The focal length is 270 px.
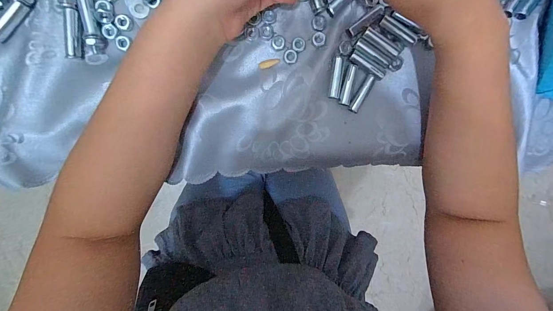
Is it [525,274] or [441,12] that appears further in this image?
[525,274]

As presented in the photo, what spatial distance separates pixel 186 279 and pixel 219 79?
0.30 meters

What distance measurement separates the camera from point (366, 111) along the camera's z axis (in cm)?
27.2

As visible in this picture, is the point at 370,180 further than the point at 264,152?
Yes

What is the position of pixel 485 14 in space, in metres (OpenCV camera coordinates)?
(0.145, -0.098, 0.184)

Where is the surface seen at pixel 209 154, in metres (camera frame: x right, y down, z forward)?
(-0.066, -0.001, 0.264)

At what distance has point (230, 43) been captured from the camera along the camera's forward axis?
0.25 m

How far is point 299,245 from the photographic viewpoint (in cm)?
42.2

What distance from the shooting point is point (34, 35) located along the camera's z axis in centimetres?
23.2

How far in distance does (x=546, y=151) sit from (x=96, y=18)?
0.49m

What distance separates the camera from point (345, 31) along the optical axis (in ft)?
0.85

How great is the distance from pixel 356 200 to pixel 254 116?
0.92 metres

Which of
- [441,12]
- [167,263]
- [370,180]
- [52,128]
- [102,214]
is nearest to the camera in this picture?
[441,12]

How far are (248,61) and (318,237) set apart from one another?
30.2 centimetres

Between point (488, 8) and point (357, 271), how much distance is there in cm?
39.3

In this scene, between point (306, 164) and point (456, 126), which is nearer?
point (456, 126)

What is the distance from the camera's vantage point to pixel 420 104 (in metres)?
0.28

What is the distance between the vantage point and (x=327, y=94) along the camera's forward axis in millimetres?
264

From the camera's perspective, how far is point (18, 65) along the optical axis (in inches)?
9.27

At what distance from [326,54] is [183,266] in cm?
36.6

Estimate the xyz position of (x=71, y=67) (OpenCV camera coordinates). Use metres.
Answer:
(-0.184, -0.079, 0.238)

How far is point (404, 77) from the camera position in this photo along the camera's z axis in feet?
0.89

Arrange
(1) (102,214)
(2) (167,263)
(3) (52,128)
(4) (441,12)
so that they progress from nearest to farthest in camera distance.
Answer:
(4) (441,12) < (1) (102,214) < (3) (52,128) < (2) (167,263)
